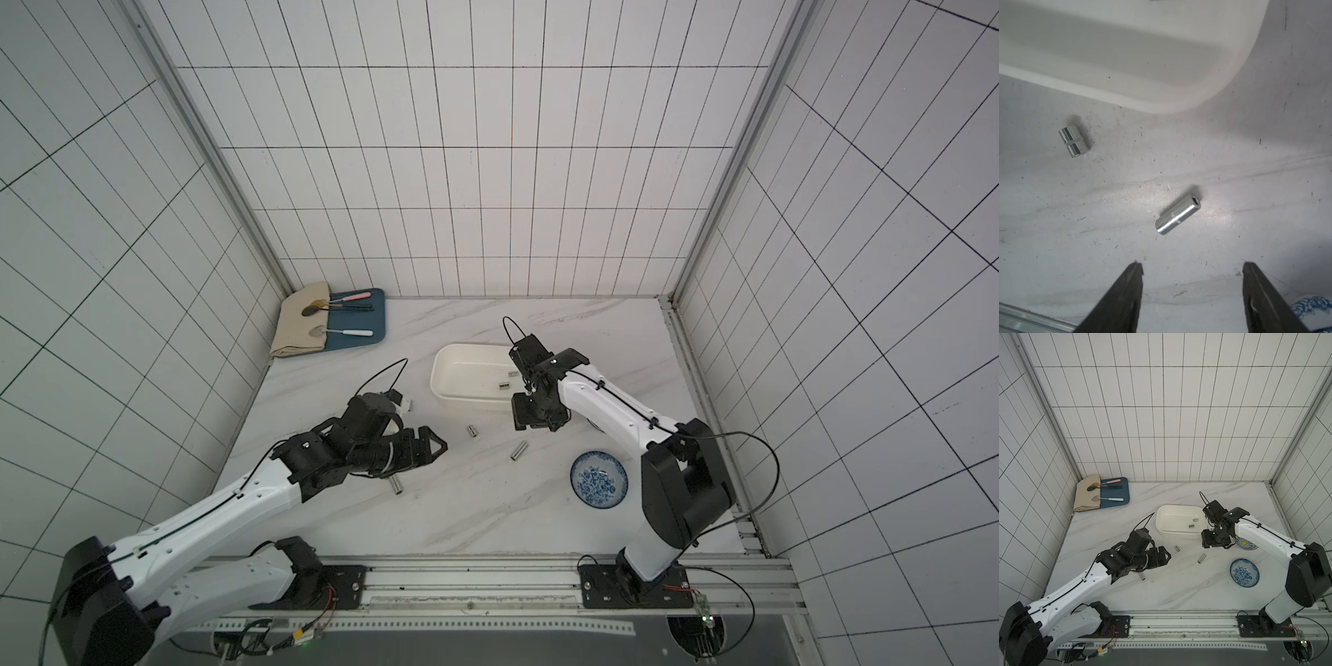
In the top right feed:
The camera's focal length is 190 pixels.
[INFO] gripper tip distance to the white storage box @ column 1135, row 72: 15.1 cm
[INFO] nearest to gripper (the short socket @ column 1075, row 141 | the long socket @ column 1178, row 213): the long socket
